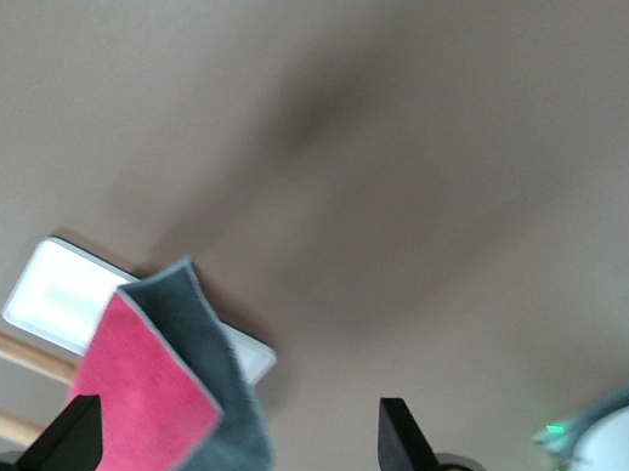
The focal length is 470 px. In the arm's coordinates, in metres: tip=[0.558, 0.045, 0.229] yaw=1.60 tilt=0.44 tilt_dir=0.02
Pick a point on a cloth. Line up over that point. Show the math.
Cloth: at (173, 398)
Going straight down, the gripper lands at: (257, 153)
Gap right in the image ≈ -0.069 m
Gap up in the image ≈ -0.157 m
Image right, in the arm's axes = (cos(yaw), sin(yaw)) = (cos(1.60), sin(1.60)) = (-0.029, 1.000)
Image up, in the arm's axes = (-sin(yaw), cos(yaw)) = (-1.000, -0.029)
Move = gap right × image right + gap up × image up = -0.069 × (-0.029, 1.000) + (-0.157) × (-1.000, -0.029) = (0.159, -0.064) m
New position = tip + move = (0.558, 0.045) + (0.159, -0.064) = (0.717, -0.019) m
Distance to move = √(0.159² + (-0.064)²) = 0.171 m
Already lined up (within 0.02 m)? 0.171 ≥ 0.02, so no
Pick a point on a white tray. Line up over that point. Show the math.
White tray: at (63, 289)
Going straight down, the gripper lands at: (257, 153)
Gap right in the image ≈ -0.181 m
Gap up in the image ≈ -0.122 m
Image right, in the arm's axes = (cos(yaw), sin(yaw)) = (cos(1.60), sin(1.60)) = (-0.029, 1.000)
Image up, in the arm's axes = (-sin(yaw), cos(yaw)) = (-1.000, -0.029)
Move = gap right × image right + gap up × image up = -0.181 × (-0.029, 1.000) + (-0.122) × (-1.000, -0.029) = (0.127, -0.177) m
New position = tip + move = (0.558, 0.045) + (0.127, -0.177) = (0.685, -0.132) m
Distance to move = √(0.127² + (-0.177)²) = 0.218 m
Already lined up (within 0.02 m)? 0.218 ≥ 0.02, so no
